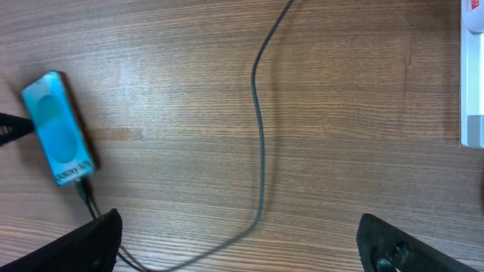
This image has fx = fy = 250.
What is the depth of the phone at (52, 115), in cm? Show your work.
Physical size ≈ 14.7 cm
Opposite edges: (39, 78), (77, 180)
Apparent size = √((77 - 39)² + (180 - 78)²) = 109 px
Distance = focal length × physical size / apparent size = 250 × 14.7 / 109 = 33.7 cm
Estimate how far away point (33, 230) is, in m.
0.353
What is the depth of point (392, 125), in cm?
24.5
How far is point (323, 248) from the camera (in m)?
0.265
